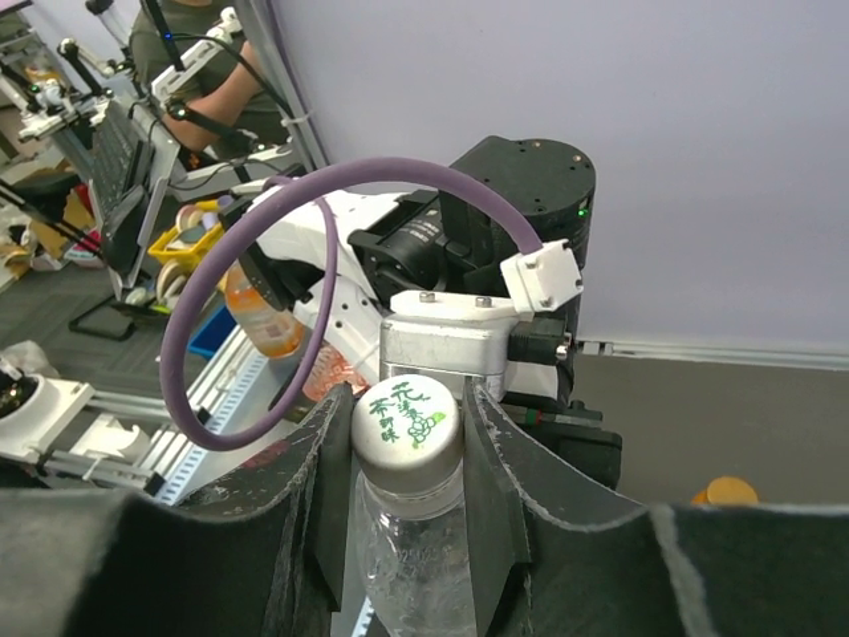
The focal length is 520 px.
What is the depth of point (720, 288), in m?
0.676
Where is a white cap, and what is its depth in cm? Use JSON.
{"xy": [405, 425], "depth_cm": 13.0}
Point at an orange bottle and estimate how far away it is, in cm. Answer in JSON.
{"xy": [272, 331], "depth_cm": 84.8}
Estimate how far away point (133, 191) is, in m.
0.582
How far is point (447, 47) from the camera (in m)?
0.568
